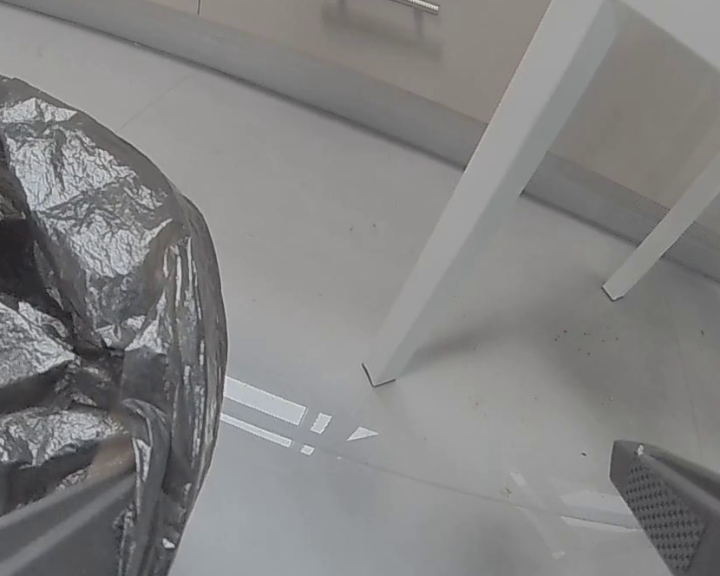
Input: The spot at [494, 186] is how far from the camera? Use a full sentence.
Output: Looking through the camera, the spot at [494, 186] is about 22.6 centimetres away.
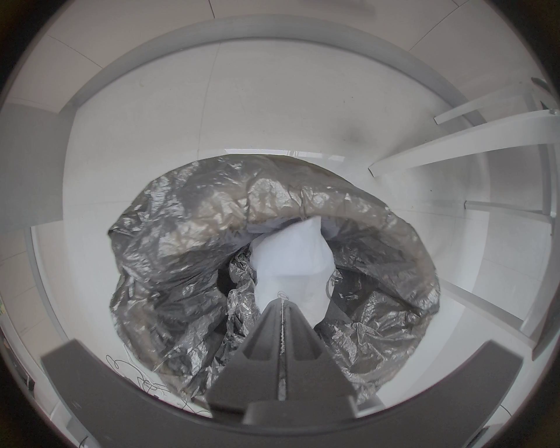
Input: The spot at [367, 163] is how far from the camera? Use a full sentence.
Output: Looking through the camera, the spot at [367, 163] is about 29.8 centimetres away.
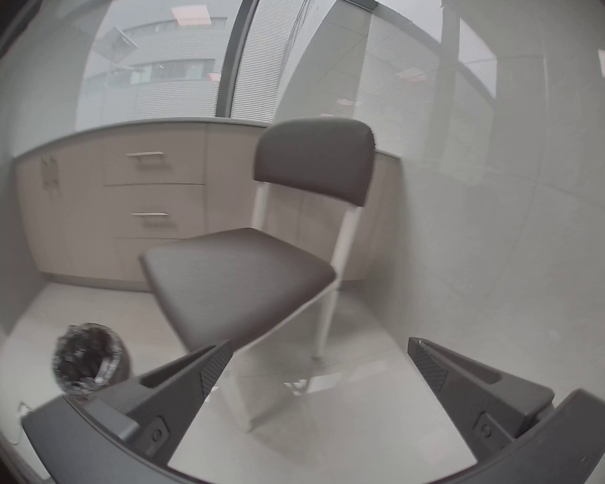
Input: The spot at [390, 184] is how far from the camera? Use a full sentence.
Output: Looking through the camera, the spot at [390, 184] is about 79.5 centimetres away.
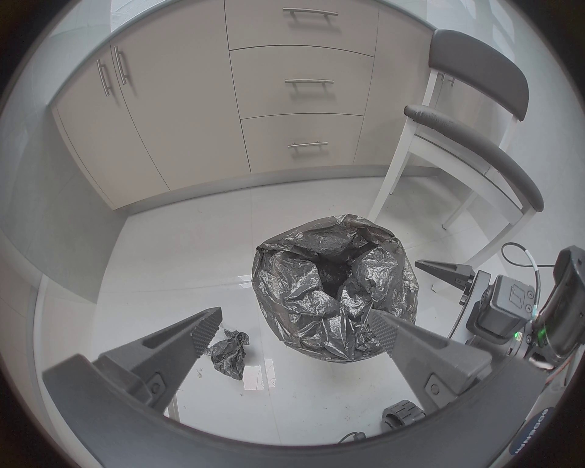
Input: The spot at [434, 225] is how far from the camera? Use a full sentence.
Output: Looking through the camera, the spot at [434, 225] is about 59.3 centimetres away.
